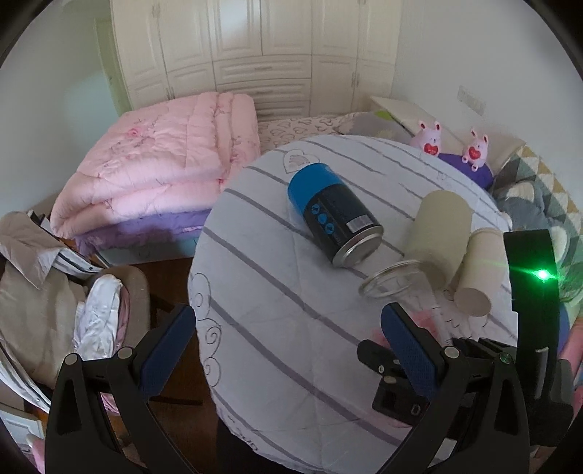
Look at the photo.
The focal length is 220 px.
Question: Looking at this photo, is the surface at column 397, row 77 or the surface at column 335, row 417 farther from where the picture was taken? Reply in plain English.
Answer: The surface at column 397, row 77 is farther.

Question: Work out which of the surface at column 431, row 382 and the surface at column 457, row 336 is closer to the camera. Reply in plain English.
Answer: The surface at column 431, row 382 is closest.

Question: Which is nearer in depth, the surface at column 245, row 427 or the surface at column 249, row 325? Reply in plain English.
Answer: Going with the surface at column 245, row 427.

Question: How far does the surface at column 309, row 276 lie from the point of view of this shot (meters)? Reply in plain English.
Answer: Estimated at 0.230 m.

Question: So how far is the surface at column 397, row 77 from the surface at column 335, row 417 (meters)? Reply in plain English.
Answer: Estimated: 2.270 m.

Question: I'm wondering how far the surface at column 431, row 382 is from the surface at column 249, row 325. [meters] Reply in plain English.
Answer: It's about 0.169 m.

